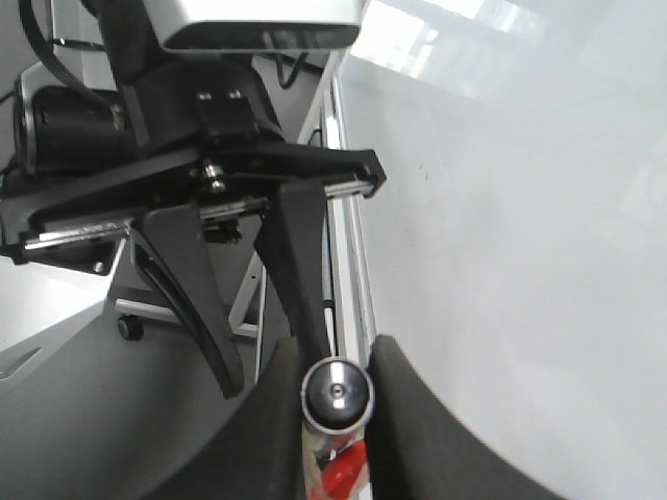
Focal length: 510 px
Can you tell how far the spot at pixel (x=337, y=207) is from the camera? Answer: 67.0 cm
So how far is the spot at pixel (x=497, y=166) from the white marker located at (x=336, y=394)? If it isn't there, say "not visible". Answer: 27.7 cm
How much more distant than the spot at pixel (x=635, y=245) is the spot at pixel (x=411, y=91)? Answer: 30.6 cm
